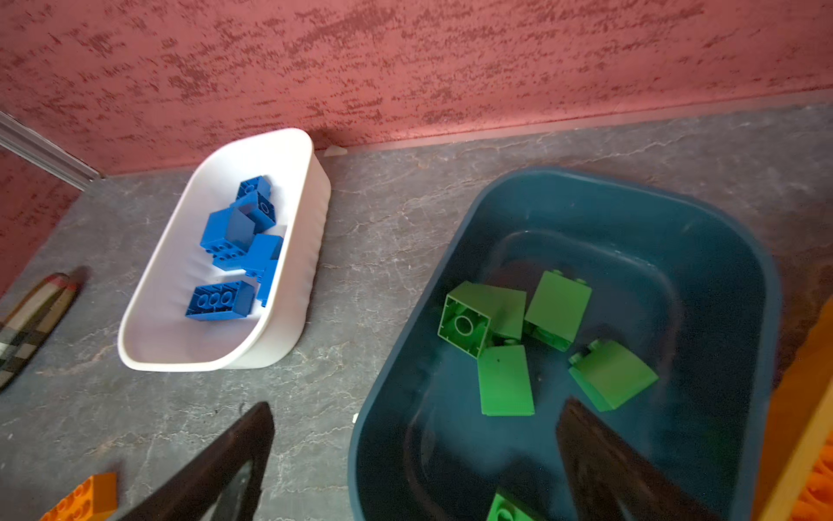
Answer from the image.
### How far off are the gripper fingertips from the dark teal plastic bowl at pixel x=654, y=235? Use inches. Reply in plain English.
The gap from the gripper tips to the dark teal plastic bowl at pixel x=654, y=235 is around 8.1in.

